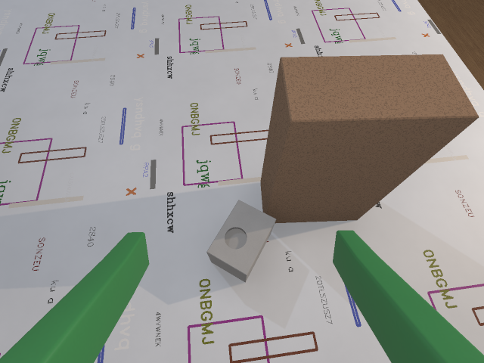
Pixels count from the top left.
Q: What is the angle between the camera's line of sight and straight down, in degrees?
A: 27°.
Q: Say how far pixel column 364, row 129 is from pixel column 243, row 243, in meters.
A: 0.154 meters.
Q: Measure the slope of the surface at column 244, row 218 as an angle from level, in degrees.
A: 0°.
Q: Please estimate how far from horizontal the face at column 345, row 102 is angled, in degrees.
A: 0°.
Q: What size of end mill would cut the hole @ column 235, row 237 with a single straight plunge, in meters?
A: 0.022 meters.
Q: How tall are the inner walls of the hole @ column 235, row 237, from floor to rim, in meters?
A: 0.005 meters.
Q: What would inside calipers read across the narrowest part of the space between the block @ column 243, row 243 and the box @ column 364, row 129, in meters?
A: 0.007 meters.
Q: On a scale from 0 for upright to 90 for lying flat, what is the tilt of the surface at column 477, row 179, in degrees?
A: 90°.
